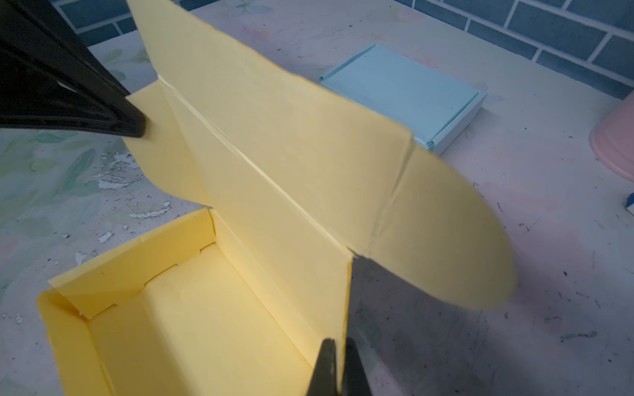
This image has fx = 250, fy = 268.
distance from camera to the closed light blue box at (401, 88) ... 28.1 cm.
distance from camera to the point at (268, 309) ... 20.5 cm.
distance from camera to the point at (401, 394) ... 16.7 cm.
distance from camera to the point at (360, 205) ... 6.4 cm.
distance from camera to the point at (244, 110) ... 8.9 cm.
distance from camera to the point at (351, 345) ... 8.7 cm.
